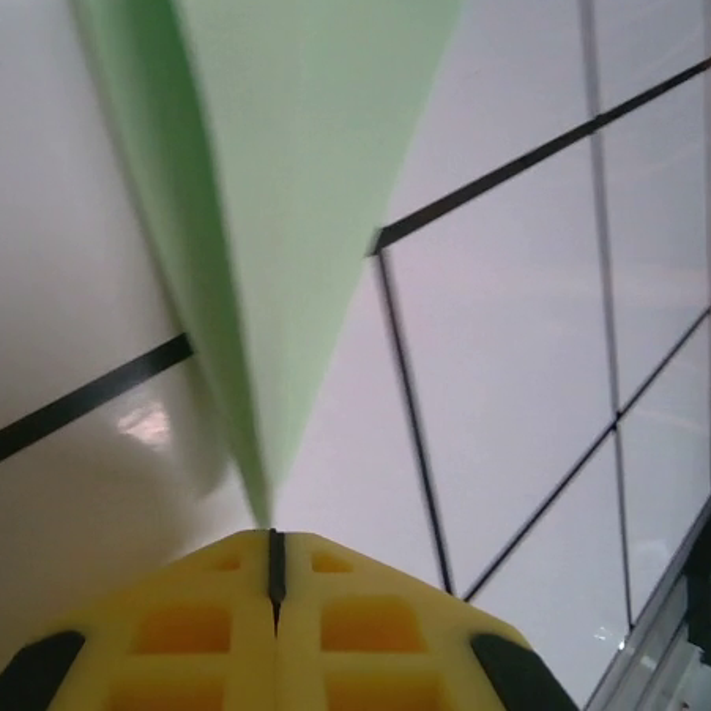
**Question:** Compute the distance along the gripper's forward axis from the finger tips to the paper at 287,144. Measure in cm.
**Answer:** 3.5

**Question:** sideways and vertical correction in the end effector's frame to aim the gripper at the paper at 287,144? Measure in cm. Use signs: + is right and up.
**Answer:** 0.2, 5.5

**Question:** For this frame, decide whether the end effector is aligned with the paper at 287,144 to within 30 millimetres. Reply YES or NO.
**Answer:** NO

